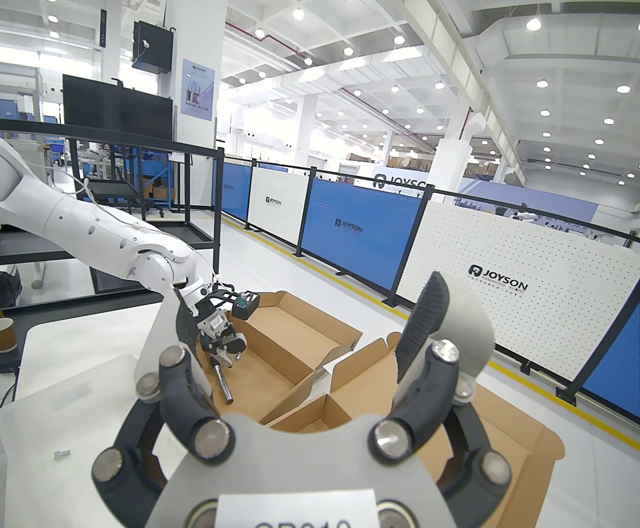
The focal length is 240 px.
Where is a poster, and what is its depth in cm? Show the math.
Pixel: (198, 79)
Edge pixels: (196, 116), (199, 65)
Apparent size = sqrt((199 - 196)**2 + (116 - 65)**2) = 51 px
True size ~ 54.6 cm
Distance from the camera = focal length * true size / apparent size = 240 * 54.6 / 51 = 256.9 cm
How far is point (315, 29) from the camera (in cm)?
342.0
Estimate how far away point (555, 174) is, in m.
5.344
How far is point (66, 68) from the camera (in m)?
3.481
